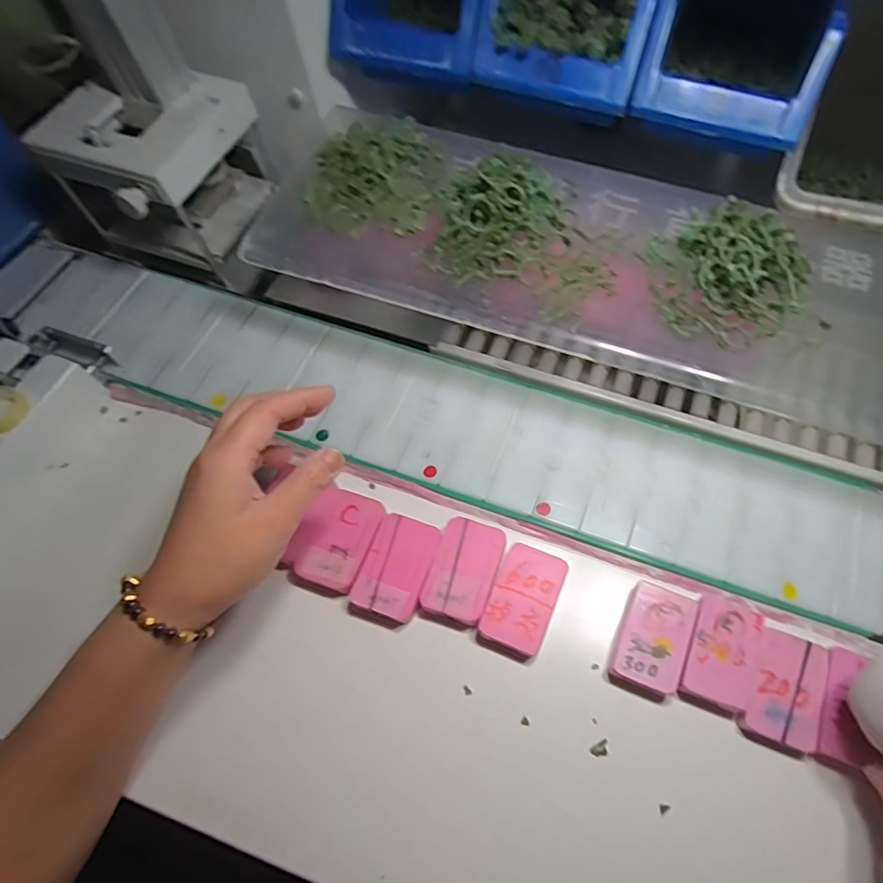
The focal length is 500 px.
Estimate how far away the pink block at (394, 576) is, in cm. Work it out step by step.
Edge pixels: (414, 519), (375, 616)
Real size ≈ 7.7 cm
Apparent size = √((414 - 375)² + (616 - 519)²) = 105 px
Depth = focal length × real size / apparent size = 500 × 7.7 / 105 = 36.7 cm
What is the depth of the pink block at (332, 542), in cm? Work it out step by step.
Edge pixels: (360, 495), (316, 588)
Real size ≈ 7.7 cm
Apparent size = √((360 - 316)² + (588 - 495)²) = 103 px
Depth = focal length × real size / apparent size = 500 × 7.7 / 103 = 37.4 cm
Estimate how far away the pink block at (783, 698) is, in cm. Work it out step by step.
Edge pixels: (801, 639), (774, 745)
Real size ≈ 7.4 cm
Apparent size = √((801 - 774)² + (745 - 639)²) = 109 px
Depth = focal length × real size / apparent size = 500 × 7.4 / 109 = 33.9 cm
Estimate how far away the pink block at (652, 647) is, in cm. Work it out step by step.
Edge pixels: (670, 589), (640, 691)
Real size ≈ 7.4 cm
Apparent size = √((670 - 640)² + (691 - 589)²) = 106 px
Depth = focal length × real size / apparent size = 500 × 7.4 / 106 = 34.9 cm
